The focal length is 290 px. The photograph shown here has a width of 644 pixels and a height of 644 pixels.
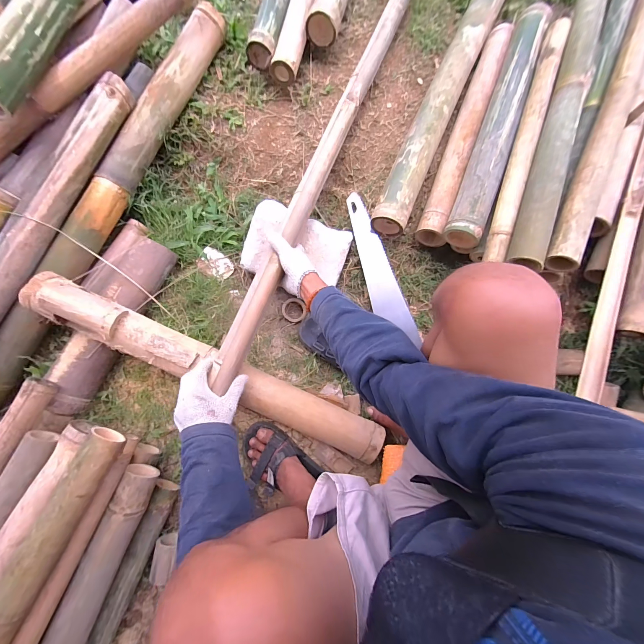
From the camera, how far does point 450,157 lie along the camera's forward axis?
27.52 inches

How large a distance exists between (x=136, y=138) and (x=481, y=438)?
36.75 inches

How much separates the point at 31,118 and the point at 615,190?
132.8cm

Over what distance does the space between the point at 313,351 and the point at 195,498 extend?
39.4cm

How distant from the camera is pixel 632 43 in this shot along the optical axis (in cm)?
69.4

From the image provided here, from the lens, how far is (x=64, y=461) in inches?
20.78

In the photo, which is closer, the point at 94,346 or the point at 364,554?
the point at 364,554

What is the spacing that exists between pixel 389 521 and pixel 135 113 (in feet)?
3.352

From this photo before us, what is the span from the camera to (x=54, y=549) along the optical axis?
0.487 metres

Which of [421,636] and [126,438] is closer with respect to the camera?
[421,636]

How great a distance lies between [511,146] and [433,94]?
0.243 metres

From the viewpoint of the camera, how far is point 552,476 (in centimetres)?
17.6

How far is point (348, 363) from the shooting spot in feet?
1.442

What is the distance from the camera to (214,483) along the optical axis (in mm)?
460

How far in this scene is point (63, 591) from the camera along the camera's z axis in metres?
0.525

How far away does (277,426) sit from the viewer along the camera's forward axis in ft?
2.362

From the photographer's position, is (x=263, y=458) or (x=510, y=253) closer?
(x=510, y=253)

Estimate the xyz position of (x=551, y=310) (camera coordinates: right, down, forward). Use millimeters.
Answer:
(203, -10, 257)

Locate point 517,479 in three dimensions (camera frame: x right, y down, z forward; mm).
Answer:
(132, 106, 194)

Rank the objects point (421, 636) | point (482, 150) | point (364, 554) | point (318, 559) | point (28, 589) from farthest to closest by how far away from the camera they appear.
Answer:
1. point (482, 150)
2. point (28, 589)
3. point (364, 554)
4. point (318, 559)
5. point (421, 636)

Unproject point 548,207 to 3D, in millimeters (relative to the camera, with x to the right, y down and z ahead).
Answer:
(418, -211, 536)

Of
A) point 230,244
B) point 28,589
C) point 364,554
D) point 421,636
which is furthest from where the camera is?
point 230,244

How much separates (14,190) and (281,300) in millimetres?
656
